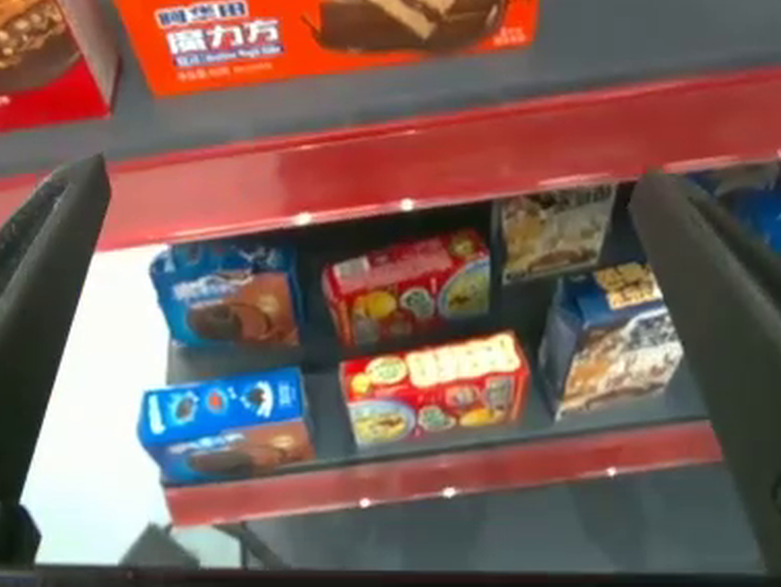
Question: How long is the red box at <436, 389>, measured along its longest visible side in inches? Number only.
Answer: 5.7

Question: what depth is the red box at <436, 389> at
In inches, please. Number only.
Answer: 20.7

